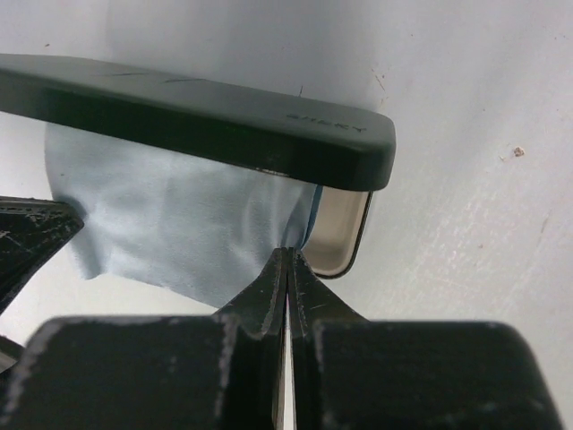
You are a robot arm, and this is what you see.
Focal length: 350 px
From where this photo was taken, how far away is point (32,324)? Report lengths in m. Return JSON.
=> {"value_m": 0.256}
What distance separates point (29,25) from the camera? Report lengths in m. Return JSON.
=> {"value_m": 0.199}
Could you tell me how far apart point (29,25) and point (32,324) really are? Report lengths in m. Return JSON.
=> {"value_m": 0.202}
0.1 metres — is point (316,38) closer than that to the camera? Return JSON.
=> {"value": false}
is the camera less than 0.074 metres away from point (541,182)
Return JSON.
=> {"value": false}
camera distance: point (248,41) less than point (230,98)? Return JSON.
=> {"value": false}
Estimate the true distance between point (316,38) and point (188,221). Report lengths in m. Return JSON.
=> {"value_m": 0.104}
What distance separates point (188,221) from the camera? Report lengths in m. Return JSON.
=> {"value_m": 0.149}
